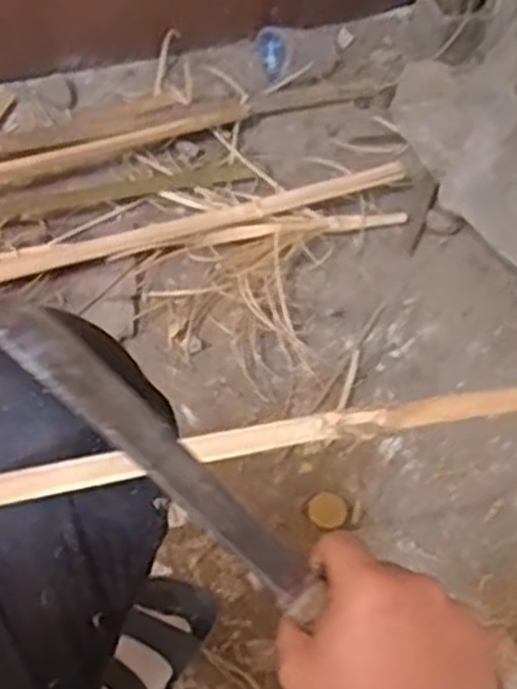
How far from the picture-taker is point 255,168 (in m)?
1.086

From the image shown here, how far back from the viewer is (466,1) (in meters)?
1.175

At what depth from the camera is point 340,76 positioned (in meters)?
1.184

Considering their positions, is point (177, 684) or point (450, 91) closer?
point (177, 684)

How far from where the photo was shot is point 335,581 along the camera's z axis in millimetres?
389

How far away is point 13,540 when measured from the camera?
40.5 centimetres

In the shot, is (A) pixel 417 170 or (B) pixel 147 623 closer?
(B) pixel 147 623

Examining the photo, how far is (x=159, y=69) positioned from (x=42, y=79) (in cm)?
14.8

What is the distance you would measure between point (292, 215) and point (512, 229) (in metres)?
0.248

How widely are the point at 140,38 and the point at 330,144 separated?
278mm

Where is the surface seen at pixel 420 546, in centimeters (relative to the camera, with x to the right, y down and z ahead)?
(16.2, 20.4, 84.2)

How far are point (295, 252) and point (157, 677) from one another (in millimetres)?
512

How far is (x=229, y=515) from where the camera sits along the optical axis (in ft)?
1.350

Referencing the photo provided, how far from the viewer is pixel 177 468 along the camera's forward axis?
0.412m

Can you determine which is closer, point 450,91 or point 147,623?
point 147,623

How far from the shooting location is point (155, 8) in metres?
1.141

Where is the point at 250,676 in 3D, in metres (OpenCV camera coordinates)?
(-0.007, 0.311, 0.759)

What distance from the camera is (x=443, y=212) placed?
105.9 centimetres

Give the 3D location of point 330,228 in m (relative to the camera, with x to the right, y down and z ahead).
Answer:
(0.082, -0.128, 1.040)

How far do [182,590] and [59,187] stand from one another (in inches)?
20.17

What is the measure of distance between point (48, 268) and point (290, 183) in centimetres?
30.9
